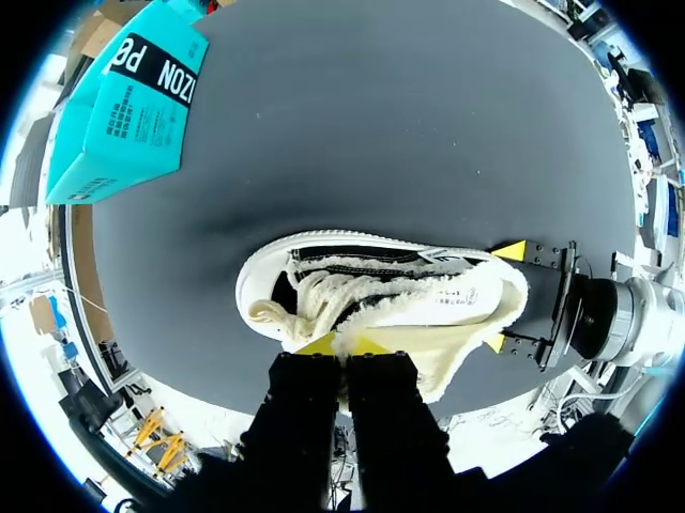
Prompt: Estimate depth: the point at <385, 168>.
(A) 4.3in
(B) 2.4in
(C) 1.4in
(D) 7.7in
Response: D

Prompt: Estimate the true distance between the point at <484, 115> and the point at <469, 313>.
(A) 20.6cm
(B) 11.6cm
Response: A

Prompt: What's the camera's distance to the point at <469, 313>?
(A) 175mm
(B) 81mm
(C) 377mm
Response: A

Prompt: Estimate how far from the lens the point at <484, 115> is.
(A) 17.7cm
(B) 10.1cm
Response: A

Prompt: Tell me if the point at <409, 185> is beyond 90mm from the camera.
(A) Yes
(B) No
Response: A

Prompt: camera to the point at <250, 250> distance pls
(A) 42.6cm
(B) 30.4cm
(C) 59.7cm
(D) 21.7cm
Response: D

